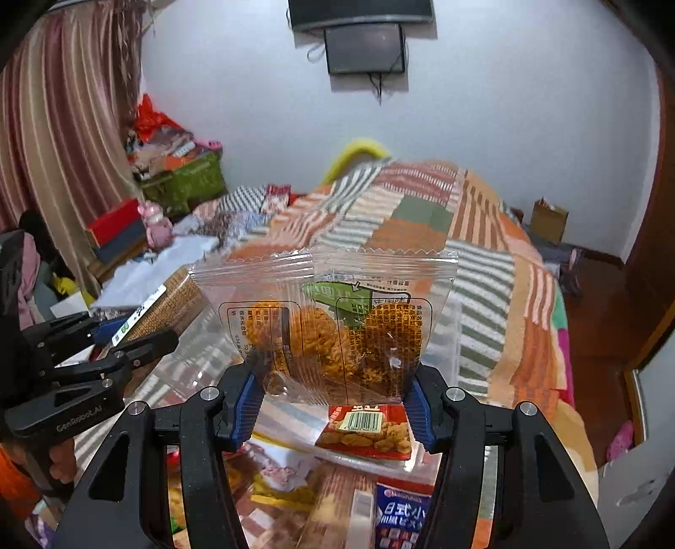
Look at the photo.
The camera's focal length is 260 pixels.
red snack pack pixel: x=367, y=431
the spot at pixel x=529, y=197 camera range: 1177 mm.
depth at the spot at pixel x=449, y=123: 1097 mm.
